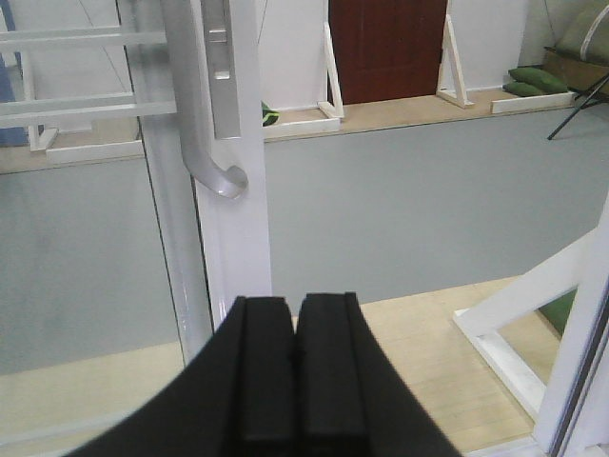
Of the point at x=469, y=250 and the point at x=361, y=144, the camera is closer to the point at x=469, y=250.
Between the point at x=412, y=128 and the point at x=477, y=319, the greater distance from the camera belongs to the point at x=412, y=128.
From where the picture was taken, the point at x=321, y=305 is about 10 centimetres away.
distance from the point at x=361, y=144 to the point at x=469, y=250 is roughly 110 centimetres
Seen from the camera, the point at x=328, y=128 lies at a depth of 283 centimetres.
Relative to the camera, the point at x=445, y=124 sits at a depth of 297 centimetres.
The vector from the point at x=477, y=319 to the point at x=445, y=124 has a length of 193 centimetres.
The real-world distance between the point at x=412, y=128 and the point at x=321, y=305 is approximately 295 centimetres.
